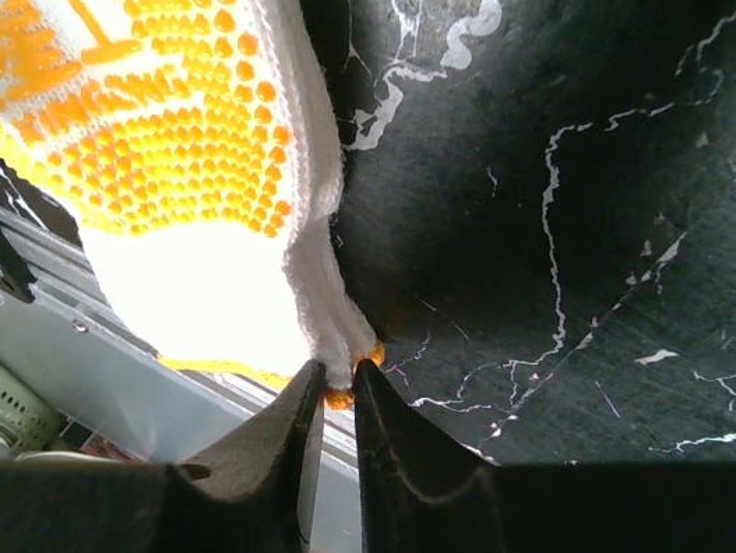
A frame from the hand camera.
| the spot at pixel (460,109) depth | 4 in |
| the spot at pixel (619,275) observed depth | 4 in |
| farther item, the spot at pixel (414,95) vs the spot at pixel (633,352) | The spot at pixel (633,352) |
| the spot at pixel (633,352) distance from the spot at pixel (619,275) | 1 in |
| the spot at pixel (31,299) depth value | 12 in |
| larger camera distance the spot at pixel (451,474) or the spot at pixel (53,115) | The spot at pixel (53,115) |
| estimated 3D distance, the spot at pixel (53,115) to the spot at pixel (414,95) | 3 in |
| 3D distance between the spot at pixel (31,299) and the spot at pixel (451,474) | 12 in |
